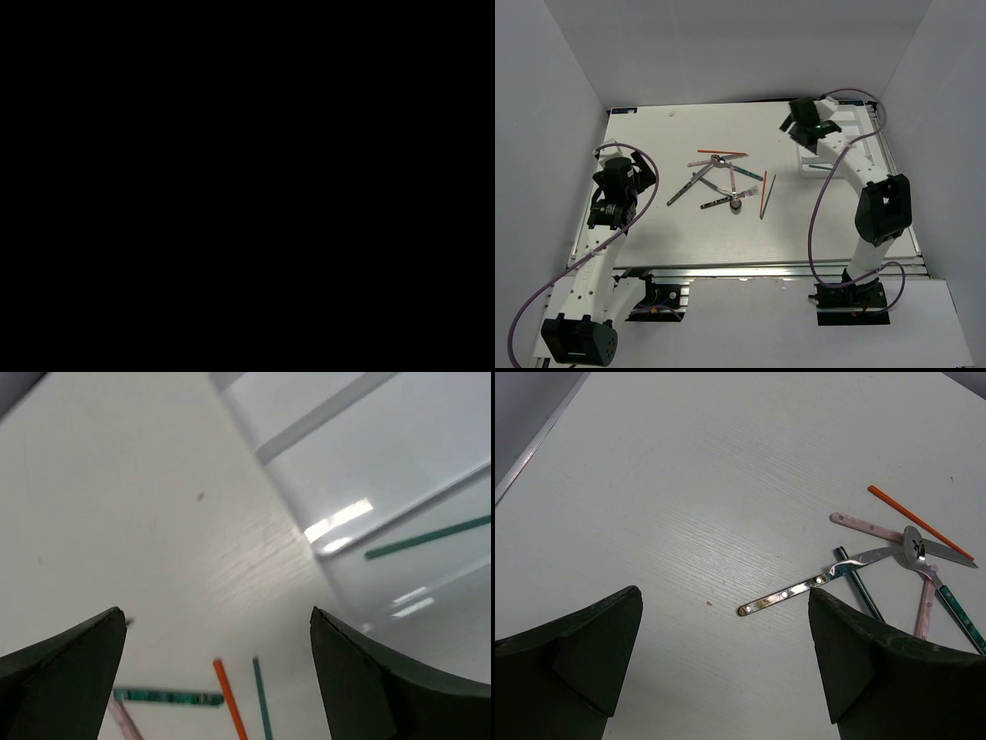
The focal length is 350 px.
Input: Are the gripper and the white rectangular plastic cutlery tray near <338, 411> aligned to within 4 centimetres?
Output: No.
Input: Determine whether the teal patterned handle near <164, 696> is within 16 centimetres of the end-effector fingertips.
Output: No.
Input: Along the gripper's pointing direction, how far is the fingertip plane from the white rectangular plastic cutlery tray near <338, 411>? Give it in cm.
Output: 20.4 centimetres from the fingertips.
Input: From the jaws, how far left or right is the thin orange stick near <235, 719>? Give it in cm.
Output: Roughly 1.0 centimetres to the right for the thin orange stick near <235, 719>.
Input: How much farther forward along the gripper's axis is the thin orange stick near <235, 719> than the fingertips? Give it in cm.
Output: Still 2.1 centimetres.
